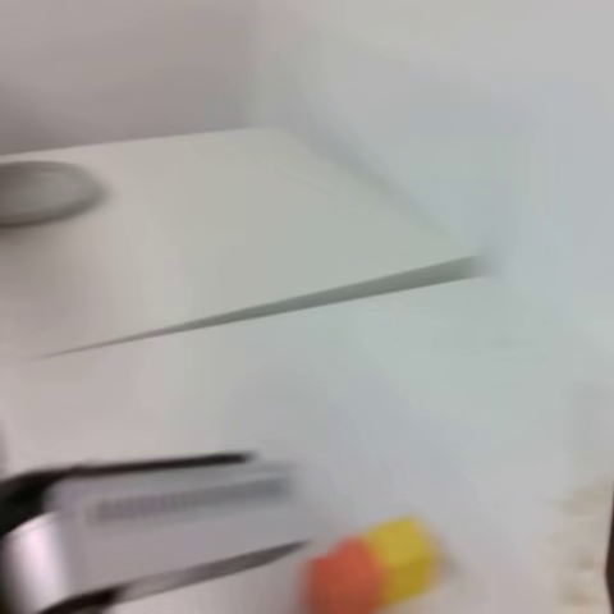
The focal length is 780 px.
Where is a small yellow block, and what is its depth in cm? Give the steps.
Pixel: (402, 546)
Opposite edges: (380, 565), (434, 551)
Apparent size = √((434 − 380)² + (565 − 551)²) = 56 px
Real size ≈ 3.5 cm
Depth = focal length × real size / apparent size = 780 × 3.5 / 56 = 48.8 cm
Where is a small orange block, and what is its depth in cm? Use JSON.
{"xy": [346, 581], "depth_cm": 45.4}
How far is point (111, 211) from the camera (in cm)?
95.9
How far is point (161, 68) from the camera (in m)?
1.31
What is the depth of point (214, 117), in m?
1.40
